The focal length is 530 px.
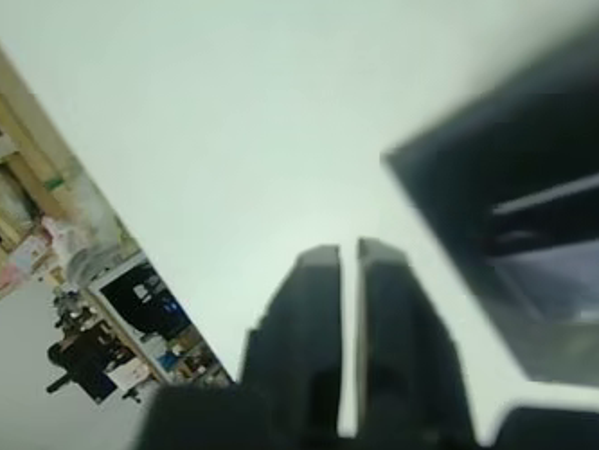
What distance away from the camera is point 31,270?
276.4 centimetres

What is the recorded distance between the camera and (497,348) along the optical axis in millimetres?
143

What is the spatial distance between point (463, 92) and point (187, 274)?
0.35m

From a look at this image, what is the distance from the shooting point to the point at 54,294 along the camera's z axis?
3592 millimetres

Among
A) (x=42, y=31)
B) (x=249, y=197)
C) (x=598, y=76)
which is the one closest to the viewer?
(x=598, y=76)

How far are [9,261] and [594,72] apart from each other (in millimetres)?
3008

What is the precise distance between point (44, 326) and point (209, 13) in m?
3.94

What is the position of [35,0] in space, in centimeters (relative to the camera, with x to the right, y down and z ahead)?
(-13.5, -11.3, 30.3)

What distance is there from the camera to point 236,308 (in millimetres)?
374

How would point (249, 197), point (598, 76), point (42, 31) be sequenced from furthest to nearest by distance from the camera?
point (42, 31) > point (249, 197) > point (598, 76)

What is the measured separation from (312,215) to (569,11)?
0.391 feet

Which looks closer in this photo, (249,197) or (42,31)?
(249,197)

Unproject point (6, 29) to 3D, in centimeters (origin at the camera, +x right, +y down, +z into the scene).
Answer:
(-20.0, -13.2, 40.4)

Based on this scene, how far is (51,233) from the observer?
2617 millimetres

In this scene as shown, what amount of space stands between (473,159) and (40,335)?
158.81 inches

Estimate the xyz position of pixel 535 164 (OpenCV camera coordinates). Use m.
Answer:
(0.044, -0.011, 0.098)

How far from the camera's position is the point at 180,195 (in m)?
0.31

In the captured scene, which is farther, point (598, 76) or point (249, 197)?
point (249, 197)

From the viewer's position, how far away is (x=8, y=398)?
3.68m

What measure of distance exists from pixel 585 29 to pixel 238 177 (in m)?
0.16

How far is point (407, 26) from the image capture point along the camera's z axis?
10.9cm

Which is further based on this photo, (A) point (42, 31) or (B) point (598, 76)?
(A) point (42, 31)

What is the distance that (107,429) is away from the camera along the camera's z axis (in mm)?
4110
